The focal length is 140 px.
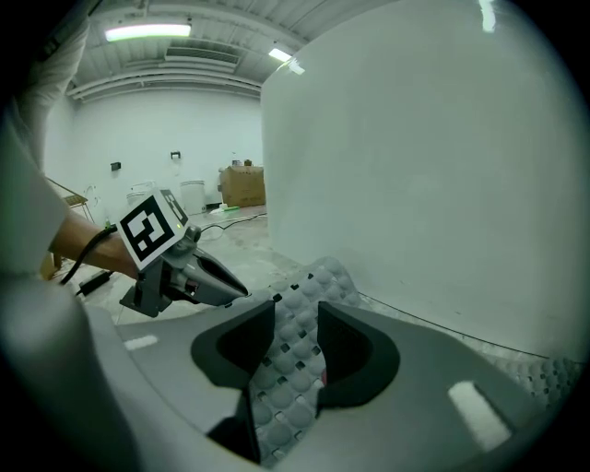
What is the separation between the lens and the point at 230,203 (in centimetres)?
194.0

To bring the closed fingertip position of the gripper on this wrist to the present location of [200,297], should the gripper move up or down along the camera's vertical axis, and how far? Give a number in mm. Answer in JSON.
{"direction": "down", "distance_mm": 30}

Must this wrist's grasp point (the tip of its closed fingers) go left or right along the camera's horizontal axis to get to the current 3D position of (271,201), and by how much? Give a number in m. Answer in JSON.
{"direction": "left", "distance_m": 0.072}

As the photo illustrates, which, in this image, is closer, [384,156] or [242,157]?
[384,156]

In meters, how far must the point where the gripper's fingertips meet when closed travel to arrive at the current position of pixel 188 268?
0.127

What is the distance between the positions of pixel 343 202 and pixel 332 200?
2.4cm

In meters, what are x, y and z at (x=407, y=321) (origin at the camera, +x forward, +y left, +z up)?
(0.169, -0.179, -0.143)

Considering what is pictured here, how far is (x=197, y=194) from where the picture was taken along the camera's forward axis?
1685mm

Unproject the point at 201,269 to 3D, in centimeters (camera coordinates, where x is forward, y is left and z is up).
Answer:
(15.9, 12.5, -4.8)

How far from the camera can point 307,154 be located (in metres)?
0.275

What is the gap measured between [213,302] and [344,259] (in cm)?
23.7

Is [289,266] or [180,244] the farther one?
[289,266]

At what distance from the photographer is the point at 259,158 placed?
7.704ft

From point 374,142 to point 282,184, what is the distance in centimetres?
24.7

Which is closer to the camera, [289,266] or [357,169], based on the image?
[357,169]

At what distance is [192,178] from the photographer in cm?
196.3

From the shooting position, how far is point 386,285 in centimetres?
20.8

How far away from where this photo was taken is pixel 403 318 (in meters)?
0.176

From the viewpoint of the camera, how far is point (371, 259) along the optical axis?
22.4cm

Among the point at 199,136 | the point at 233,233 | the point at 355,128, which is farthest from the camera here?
the point at 199,136

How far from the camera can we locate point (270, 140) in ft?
1.172

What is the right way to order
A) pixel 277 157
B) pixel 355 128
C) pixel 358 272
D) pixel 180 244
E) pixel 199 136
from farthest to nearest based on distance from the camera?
pixel 199 136 → pixel 277 157 → pixel 358 272 → pixel 355 128 → pixel 180 244

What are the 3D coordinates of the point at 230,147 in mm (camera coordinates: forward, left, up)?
(2086, 1177, 1520)

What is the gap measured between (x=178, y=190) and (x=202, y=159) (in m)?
0.663

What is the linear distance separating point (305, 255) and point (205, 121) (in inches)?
114.31

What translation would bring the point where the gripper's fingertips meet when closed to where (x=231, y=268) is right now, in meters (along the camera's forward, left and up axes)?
(0.247, 0.170, -0.043)

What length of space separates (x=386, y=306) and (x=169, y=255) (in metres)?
0.333
